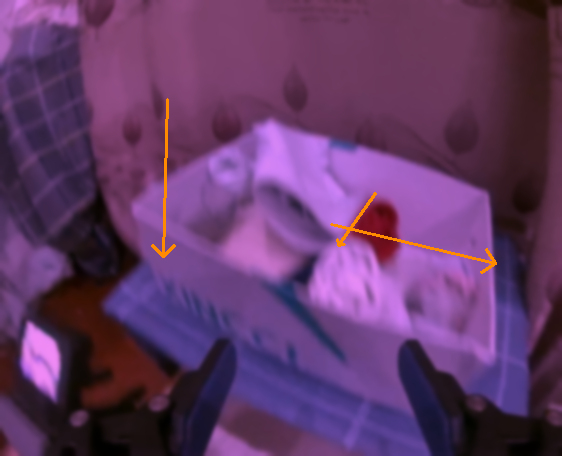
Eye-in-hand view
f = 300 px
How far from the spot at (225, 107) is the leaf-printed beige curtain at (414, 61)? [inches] 13.9
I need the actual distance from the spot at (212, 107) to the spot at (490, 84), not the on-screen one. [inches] 19.0
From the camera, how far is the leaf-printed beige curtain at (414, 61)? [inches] 13.4
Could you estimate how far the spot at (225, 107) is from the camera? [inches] 21.4
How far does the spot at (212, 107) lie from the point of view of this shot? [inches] 21.3
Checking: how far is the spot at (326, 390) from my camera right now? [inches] 8.5
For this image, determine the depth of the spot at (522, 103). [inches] 10.9
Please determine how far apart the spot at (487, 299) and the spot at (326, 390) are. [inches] 5.8
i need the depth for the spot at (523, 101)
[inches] 10.8
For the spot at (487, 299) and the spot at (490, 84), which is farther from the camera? spot at (490, 84)
